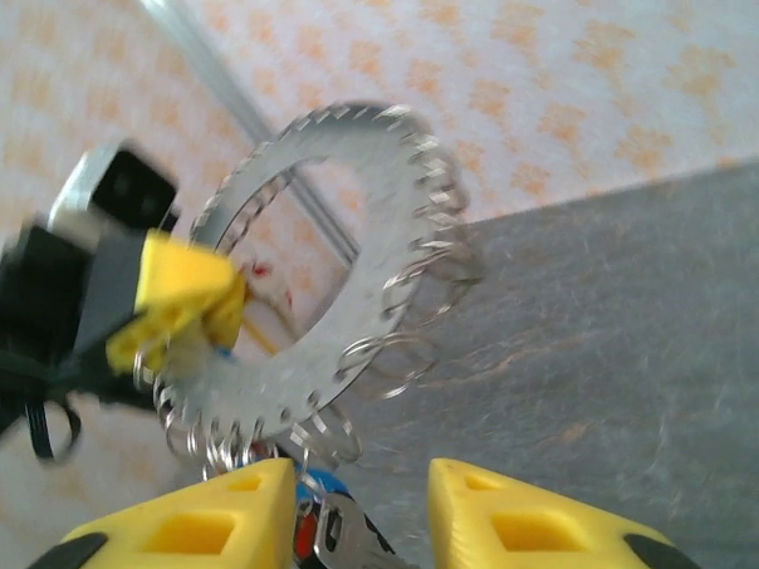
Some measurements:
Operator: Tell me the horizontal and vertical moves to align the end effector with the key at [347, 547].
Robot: Left by 0.5 cm / down by 7.5 cm
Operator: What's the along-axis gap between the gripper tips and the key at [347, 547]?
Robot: Roughly 4.3 cm
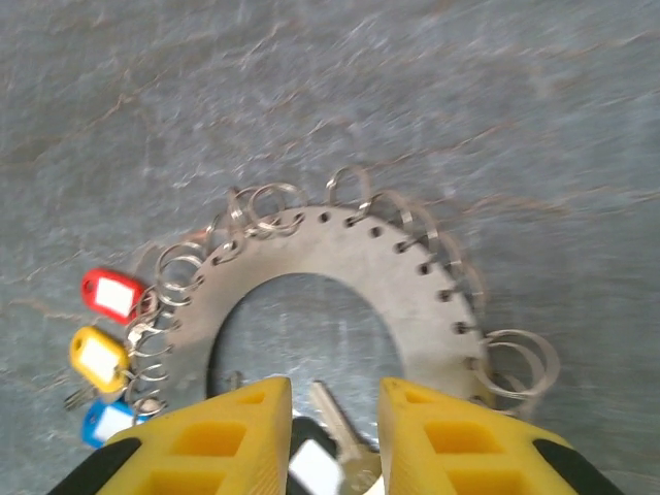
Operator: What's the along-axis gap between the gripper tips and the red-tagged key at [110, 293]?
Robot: Roughly 10.6 cm
